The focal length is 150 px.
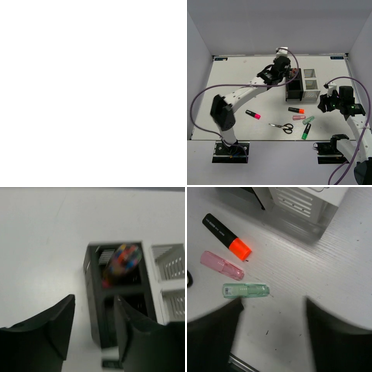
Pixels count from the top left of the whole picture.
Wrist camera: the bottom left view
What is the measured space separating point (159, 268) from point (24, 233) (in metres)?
0.367

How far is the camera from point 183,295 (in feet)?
1.026

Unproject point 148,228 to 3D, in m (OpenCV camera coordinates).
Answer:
(0.169, -0.153, 0.447)

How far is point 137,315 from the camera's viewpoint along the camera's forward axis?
90 millimetres

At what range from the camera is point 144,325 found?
73 mm

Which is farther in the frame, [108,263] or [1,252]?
[1,252]

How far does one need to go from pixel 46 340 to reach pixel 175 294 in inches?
13.51

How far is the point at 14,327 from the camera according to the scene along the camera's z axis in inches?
2.89

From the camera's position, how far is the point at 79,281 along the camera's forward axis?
0.390 m

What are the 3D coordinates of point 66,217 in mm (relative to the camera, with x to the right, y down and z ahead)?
(-72, -175, 426)

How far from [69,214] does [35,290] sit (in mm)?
229

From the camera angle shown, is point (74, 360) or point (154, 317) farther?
point (74, 360)

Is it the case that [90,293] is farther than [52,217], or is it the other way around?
[52,217]

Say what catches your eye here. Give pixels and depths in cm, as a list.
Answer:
- black organizer [94,284]: 25.6 cm

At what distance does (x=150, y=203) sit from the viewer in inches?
18.43

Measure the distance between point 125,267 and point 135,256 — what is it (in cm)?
2.5

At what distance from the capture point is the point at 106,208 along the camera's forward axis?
1.464 feet

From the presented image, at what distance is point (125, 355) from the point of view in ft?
0.273
